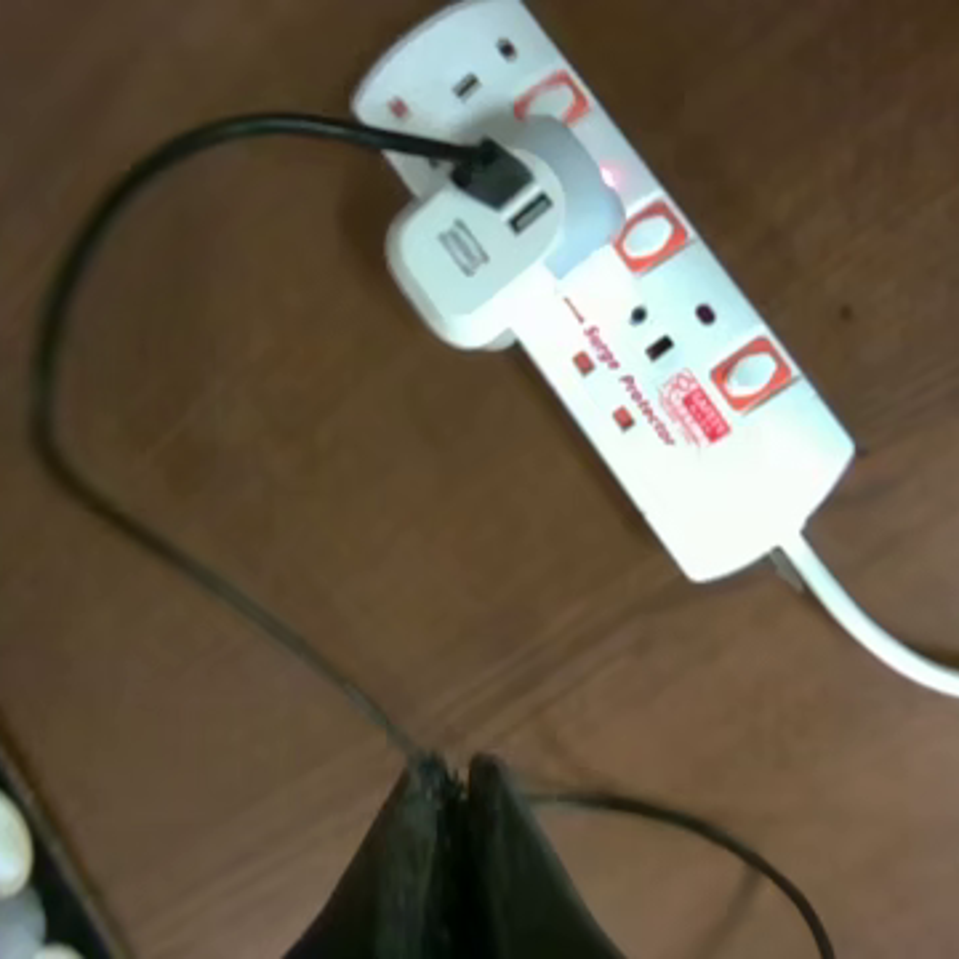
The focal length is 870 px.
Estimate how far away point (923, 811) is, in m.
0.285
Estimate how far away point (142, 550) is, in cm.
37.3
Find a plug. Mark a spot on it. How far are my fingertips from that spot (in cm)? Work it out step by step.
Where the fingertips would meet: pixel (462, 794), depth ≈ 9.5 cm
Plug: pixel (491, 238), depth ≈ 25.3 cm
Ahead = object depth − fingertip depth = 25.3 − 9.5 = 15.8 cm
Right of the fingertips ≈ 0.8 cm
Down from the fingertips ≈ -10.5 cm
Total distance = √(ahead² + right² + down²) = √(15.8² + 0.8² + (-10.5)²) = 19.0 cm
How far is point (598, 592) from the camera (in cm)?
31.3
